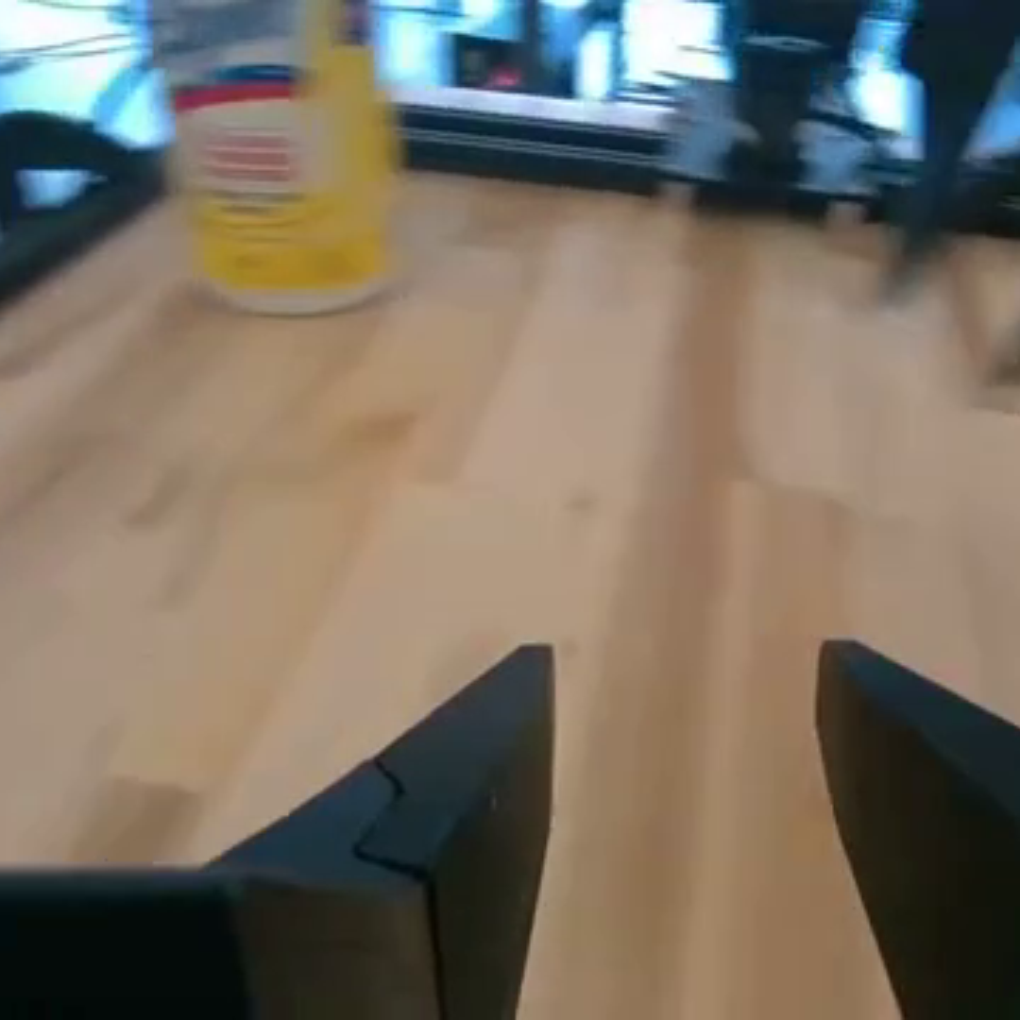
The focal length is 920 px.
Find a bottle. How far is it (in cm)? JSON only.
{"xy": [281, 111], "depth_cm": 39.2}
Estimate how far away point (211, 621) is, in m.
0.30
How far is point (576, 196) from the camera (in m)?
0.59
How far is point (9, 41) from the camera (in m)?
3.55
